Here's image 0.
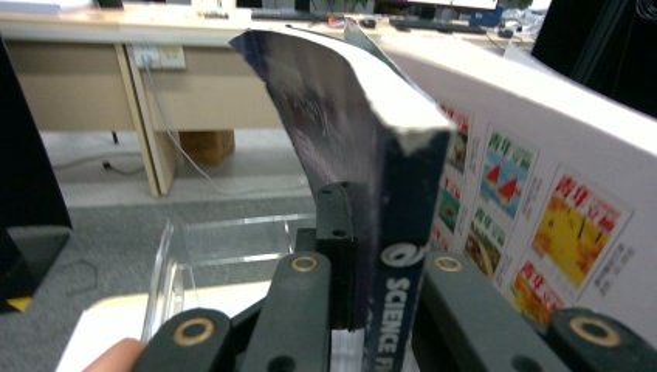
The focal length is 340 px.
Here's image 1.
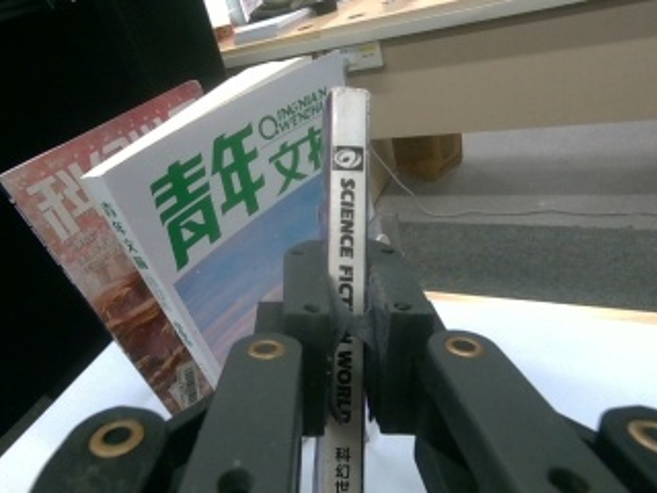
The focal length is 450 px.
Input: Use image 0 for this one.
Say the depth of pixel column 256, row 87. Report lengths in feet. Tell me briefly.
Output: 4.5 feet.
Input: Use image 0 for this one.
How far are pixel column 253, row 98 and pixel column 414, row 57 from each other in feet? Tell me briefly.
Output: About 4.3 feet.
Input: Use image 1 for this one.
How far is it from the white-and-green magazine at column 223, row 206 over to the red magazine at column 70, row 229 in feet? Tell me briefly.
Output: About 0.4 feet, straight-line.
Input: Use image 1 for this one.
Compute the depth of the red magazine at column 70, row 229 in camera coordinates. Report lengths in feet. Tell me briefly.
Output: 0.9 feet, roughly.
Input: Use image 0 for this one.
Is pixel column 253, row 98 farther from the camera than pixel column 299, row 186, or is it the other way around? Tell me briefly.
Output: I think pixel column 299, row 186.
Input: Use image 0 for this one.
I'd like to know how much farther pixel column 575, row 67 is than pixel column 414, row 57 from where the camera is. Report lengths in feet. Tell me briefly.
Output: I'd say 3.4 feet.
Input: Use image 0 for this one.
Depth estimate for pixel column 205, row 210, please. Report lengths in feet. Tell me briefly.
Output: Maybe 4.9 feet.
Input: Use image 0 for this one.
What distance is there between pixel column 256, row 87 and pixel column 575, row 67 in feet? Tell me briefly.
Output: I'd say 3.9 feet.
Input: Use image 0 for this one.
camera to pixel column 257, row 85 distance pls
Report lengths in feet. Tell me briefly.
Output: 4.5 feet, roughly.
